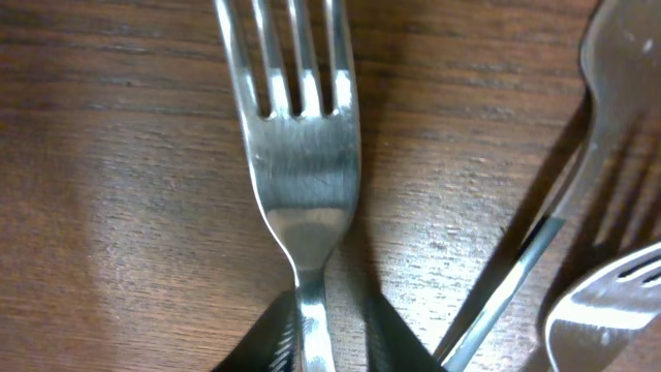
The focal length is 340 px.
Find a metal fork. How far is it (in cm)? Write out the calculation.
Pixel: (304, 146)
Opposite edges: (253, 189), (359, 169)
Size in pixels = sqrt((359 - 253)^2 + (189 - 169)^2) = 108 px
Actual size ≈ 2.6 cm
Distance from the camera = focal length * actual size / size in pixels = 340 * 2.6 / 108 = 8.2 cm
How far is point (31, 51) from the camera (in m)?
0.08
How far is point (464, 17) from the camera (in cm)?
6.8
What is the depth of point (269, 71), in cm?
7.3
